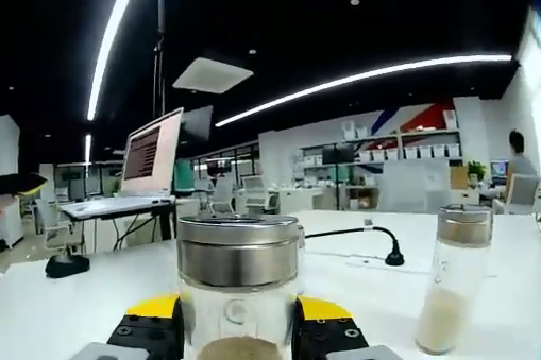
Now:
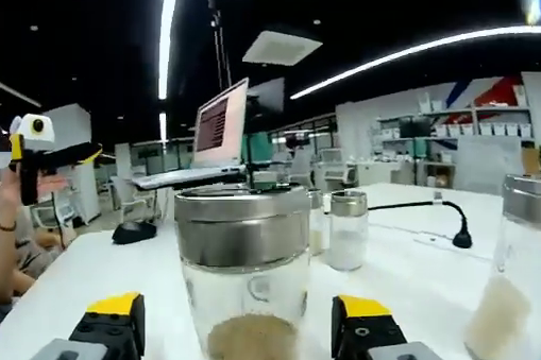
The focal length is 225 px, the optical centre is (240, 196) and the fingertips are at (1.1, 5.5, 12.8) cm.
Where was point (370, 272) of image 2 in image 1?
[310, 293]
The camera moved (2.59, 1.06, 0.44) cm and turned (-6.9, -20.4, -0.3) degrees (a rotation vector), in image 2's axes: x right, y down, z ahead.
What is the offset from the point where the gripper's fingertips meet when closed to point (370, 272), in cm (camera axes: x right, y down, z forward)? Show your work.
Same point in image 1: (310, 293)
Lens distortion: too large to triangulate
Depth by eye ≈ 22.0 cm
Right of the camera ≈ 15.3 cm
Down from the camera ≈ 8.9 cm
From the fingertips = (right, down, depth) - fingertips = (15.3, 8.9, 22.0) - (1.1, 5.5, 12.8) = (14.2, 3.4, 9.2) cm
If I closed now, would that point be between the fingertips? no
